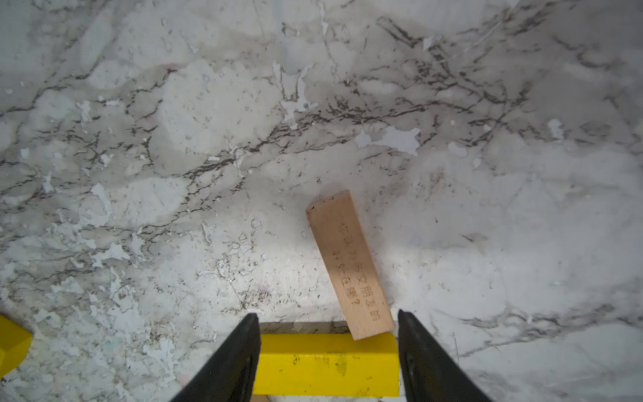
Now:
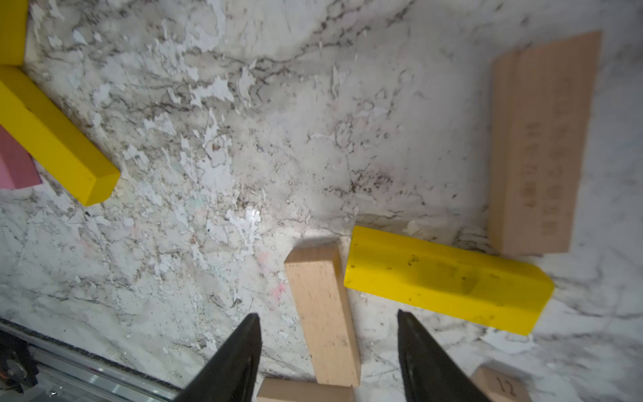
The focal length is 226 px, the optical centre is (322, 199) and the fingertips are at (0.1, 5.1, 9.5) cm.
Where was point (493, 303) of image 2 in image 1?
[364, 377]
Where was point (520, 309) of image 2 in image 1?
[384, 377]
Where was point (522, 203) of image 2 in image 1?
[351, 302]
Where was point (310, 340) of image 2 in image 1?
out of view
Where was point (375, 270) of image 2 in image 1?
[271, 374]
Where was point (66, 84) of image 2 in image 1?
out of view
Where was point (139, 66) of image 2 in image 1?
[40, 245]
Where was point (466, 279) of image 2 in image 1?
[338, 364]
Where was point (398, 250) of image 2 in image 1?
[283, 355]
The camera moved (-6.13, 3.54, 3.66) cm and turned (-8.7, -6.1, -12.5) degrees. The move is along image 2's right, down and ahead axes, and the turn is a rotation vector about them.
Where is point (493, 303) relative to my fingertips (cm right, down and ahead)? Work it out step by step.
Match in image 1: (364, 377)
Lens distortion: small
Corrected for the turn = (364, 377) rotated by (8.7, 6.1, 12.5) degrees = (351, 336)
Disparity in x = 351 - 493 = -142 px
Pixels from centre = 351 - 322 = 29 px
Depth = (focal length * move right - pixels from centre * move ahead) / disparity = (226 * (-6.13) - 29 * 3.66) / (-142) = (-1385.38 - 106.14) / (-142) = -1491.52 / (-142) = 10.5 cm
Right of the camera ≈ 7.9 cm
Down from the camera ≈ 4.5 cm
From the fingertips = (right, down, depth) - fingertips = (7.9, 4.5, 10.5) - (0.1, 5.1, 9.5) = (7.8, -0.6, 1.0) cm
Between the fingers? no
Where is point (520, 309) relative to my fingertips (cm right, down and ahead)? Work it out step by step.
Match in image 1: (384, 377)
Lens distortion: small
Corrected for the turn = (384, 377) rotated by (8.7, 6.1, 12.5) degrees = (369, 341)
Disparity in x = 369 - 520 = -151 px
Pixels from centre = 369 - 322 = 47 px
Depth = (focal length * move right - pixels from centre * move ahead) / disparity = (226 * (-6.13) - 47 * 3.66) / (-151) = (-1385.38 - 172.02) / (-151) = -1557.4 / (-151) = 10.3 cm
Right of the camera ≈ 9.0 cm
Down from the camera ≈ 4.7 cm
From the fingertips = (right, down, depth) - fingertips = (9.0, 4.7, 10.3) - (0.1, 5.1, 9.5) = (8.9, -0.4, 0.8) cm
Between the fingers? no
